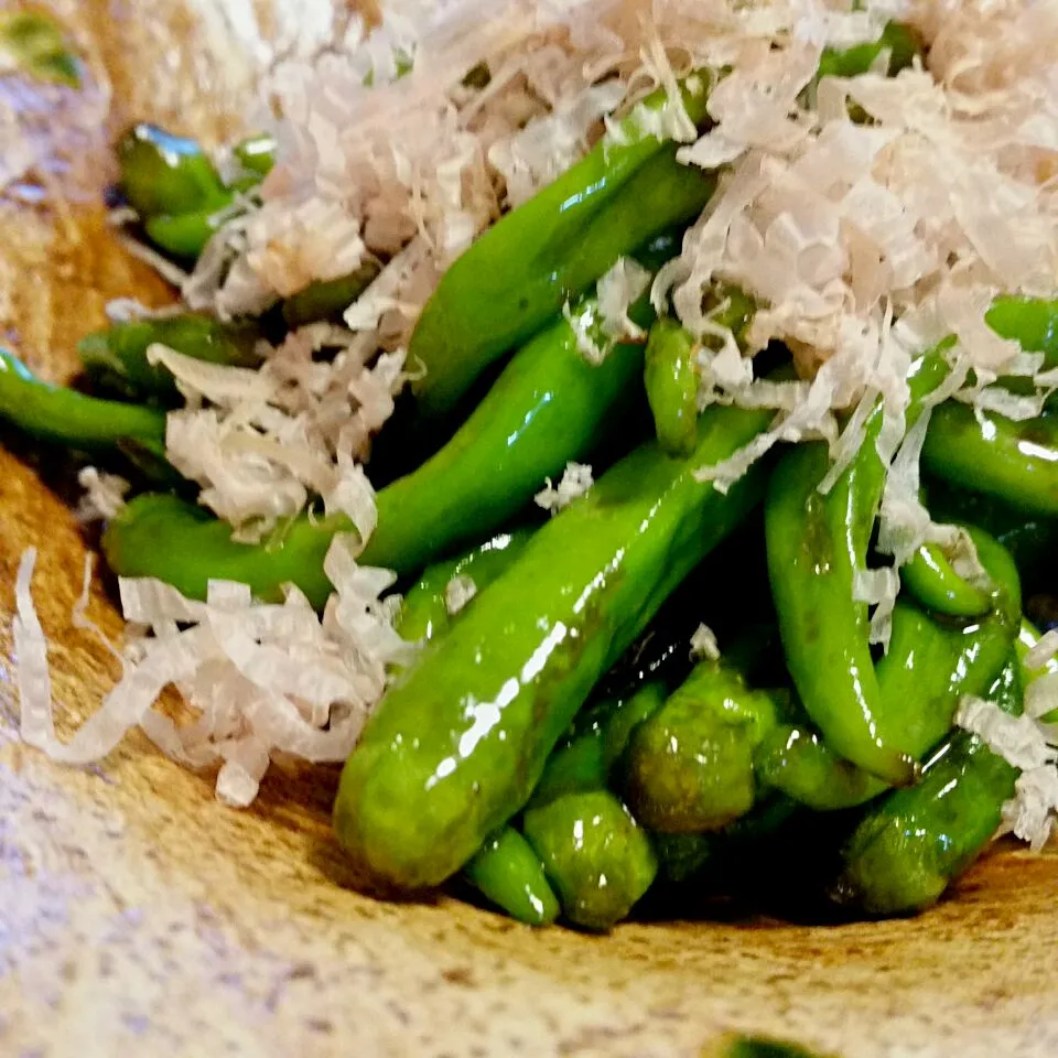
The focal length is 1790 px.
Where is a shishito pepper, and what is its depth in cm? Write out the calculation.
Position in the image: (429, 496)
Edges: (125, 575), (640, 368)
Apparent size = sqrt((640 - 125)**2 + (575 - 368)**2) = 555 px
Real size ~ 6.2 cm
Distance from the camera = focal length * real size / apparent size = 1790 * 6.2 / 555 = 20.0 cm
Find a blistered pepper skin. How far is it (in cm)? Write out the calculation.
Position in the image: (530, 659)
Edges: (358, 861), (745, 411)
Apparent size = sqrt((745 - 358)**2 + (861 - 411)**2) = 594 px
Real size ~ 6.0 cm
Distance from the camera = focal length * real size / apparent size = 1790 * 6.0 / 594 = 18.1 cm
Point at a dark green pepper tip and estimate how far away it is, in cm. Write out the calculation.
Position in the image: (168, 173)
Edges: (117, 146), (225, 204)
Apparent size = sqrt((225 - 117)**2 + (204 - 146)**2) = 123 px
Real size ~ 1.8 cm
Distance from the camera = focal length * real size / apparent size = 1790 * 1.8 / 123 = 26.2 cm
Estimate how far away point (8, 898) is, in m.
0.154
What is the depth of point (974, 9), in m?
0.206
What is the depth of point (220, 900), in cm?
16.2
